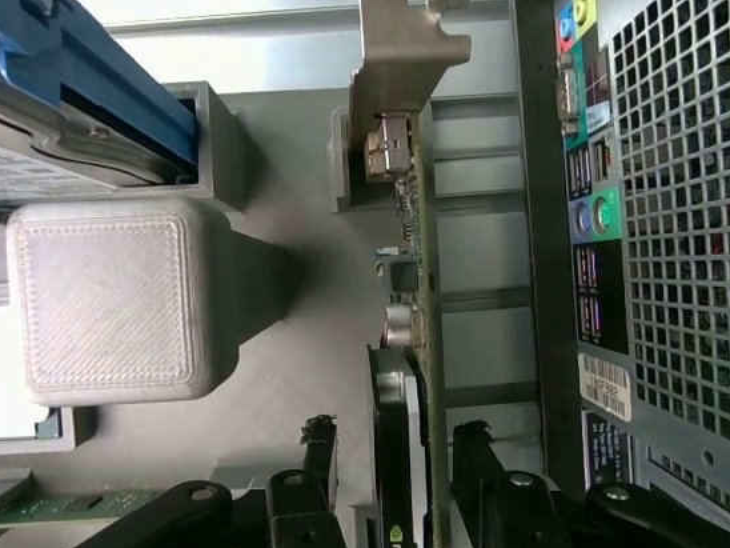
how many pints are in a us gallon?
there are 8 pints in a us gallon.

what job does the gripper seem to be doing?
it seems to be picking up or placing a computer expansion card.

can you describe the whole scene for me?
a camera looks down past two black gripper fingers at a circuit card standing on edge, with a metal bracket at its far end. on the left there's a rounded light grey block and a blue plastic part, and on the right there's a metal panel with colourful ports and a grid of square vent holes. the surface underneath is mostly grey.

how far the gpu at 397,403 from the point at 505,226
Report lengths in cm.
about 10.7 centimeters

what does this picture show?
a black two-fingered gripper is around an upright computer expansion card, with computer parts and a panel of colourful ports nearby.

